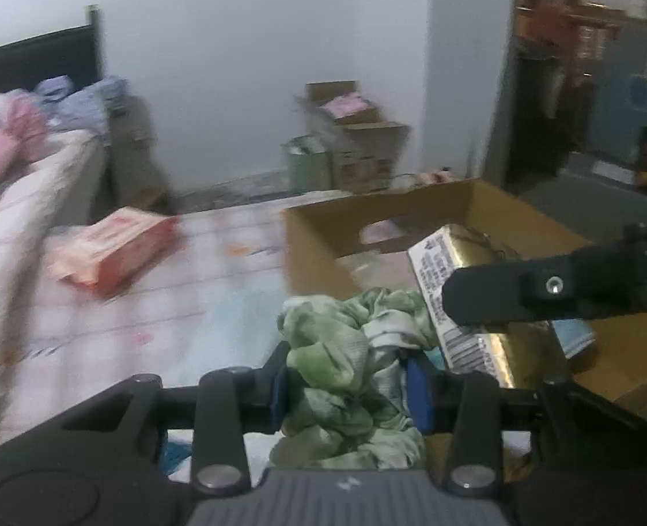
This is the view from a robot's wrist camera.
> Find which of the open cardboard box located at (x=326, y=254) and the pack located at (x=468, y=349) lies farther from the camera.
The open cardboard box
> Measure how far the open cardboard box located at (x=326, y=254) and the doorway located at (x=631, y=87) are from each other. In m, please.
Roughly 2.396 m
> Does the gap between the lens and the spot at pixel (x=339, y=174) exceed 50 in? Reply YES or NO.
YES
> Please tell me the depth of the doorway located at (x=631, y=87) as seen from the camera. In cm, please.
Roughly 178.6 cm
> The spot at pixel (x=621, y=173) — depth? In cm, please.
Roughly 120.8 cm
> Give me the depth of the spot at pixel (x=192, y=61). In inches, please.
Roughly 70.0 in
